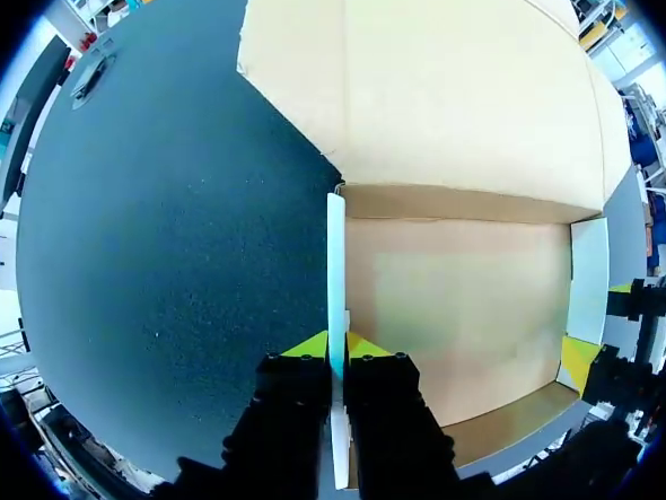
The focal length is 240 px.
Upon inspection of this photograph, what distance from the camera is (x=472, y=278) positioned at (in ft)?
0.376

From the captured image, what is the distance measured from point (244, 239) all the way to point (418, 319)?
9.8 centimetres

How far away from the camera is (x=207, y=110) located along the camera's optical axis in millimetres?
120

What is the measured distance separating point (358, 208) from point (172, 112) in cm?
14.9

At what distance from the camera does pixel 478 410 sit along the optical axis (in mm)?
110

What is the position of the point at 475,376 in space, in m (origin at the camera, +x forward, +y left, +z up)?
(0.111, -0.086, -0.078)

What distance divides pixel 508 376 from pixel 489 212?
0.364 feet

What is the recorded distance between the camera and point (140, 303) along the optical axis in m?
0.112

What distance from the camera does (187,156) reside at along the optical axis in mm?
118

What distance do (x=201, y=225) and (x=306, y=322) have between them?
7.7 centimetres

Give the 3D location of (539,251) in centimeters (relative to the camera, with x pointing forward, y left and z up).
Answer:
(11.6, -13.9, -0.2)

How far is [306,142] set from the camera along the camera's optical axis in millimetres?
119

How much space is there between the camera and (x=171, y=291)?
0.372 feet

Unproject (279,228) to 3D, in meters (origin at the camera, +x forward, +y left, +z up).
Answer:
(0.117, 0.027, 0.011)

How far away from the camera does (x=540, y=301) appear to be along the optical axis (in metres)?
0.114

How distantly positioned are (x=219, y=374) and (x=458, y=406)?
14.5 centimetres

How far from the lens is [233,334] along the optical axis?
0.113 metres

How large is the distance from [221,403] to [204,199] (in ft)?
0.396
